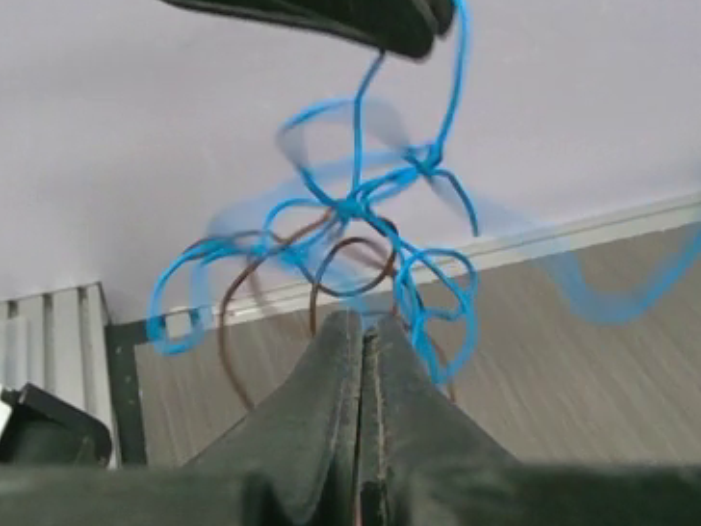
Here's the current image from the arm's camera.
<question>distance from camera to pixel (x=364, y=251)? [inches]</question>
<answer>31.4</answer>
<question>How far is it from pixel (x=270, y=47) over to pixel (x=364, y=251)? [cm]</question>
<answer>21.9</answer>
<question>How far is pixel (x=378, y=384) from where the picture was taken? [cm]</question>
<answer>10.7</answer>
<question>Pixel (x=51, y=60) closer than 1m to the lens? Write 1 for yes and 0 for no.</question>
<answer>1</answer>
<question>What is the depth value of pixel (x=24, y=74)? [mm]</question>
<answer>633</answer>
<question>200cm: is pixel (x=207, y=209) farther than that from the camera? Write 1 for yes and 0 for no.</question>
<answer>0</answer>
